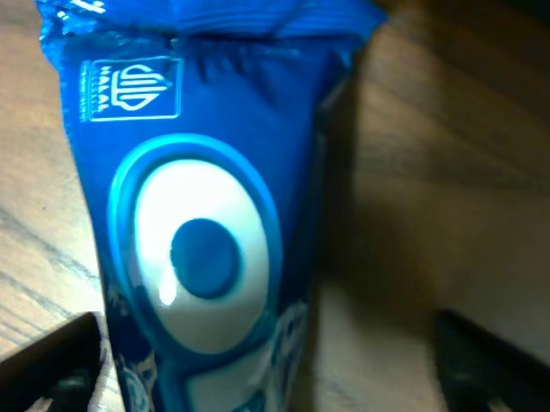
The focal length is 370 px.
* **farther of the surface at (469, 288) and the surface at (4, 387):** The surface at (469, 288).
* **the surface at (441, 356) distance from viewpoint:** 8.9 centimeters.
* **closer to viewer the surface at (69, 356) vs the surface at (1, 310):** The surface at (69, 356).
* **the surface at (408, 208) distance from viewpoint:** 9.2 centimeters.
* **the surface at (380, 86) observed depth:** 8.6 centimeters.
* **the surface at (380, 86) ↔ the surface at (408, 208) distance:** 3.0 centimeters.
